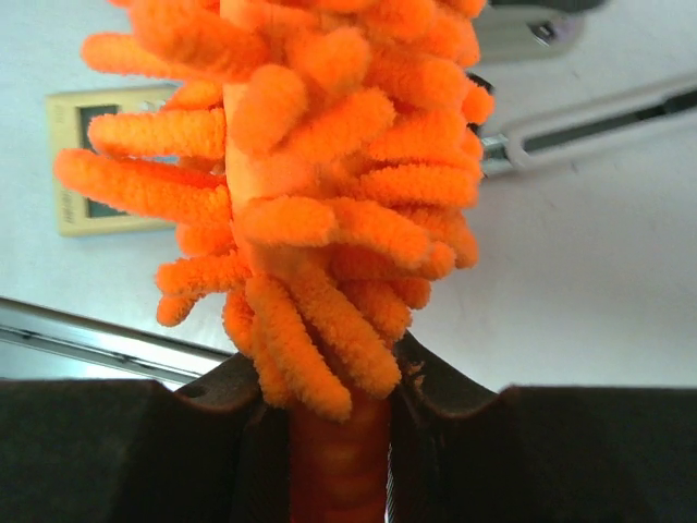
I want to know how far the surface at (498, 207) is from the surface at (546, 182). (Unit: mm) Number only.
32

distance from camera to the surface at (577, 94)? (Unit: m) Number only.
0.250

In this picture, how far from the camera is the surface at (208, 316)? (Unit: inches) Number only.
9.8

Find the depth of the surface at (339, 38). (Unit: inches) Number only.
2.6

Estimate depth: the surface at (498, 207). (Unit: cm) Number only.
25.1

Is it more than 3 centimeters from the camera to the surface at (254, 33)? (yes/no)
yes

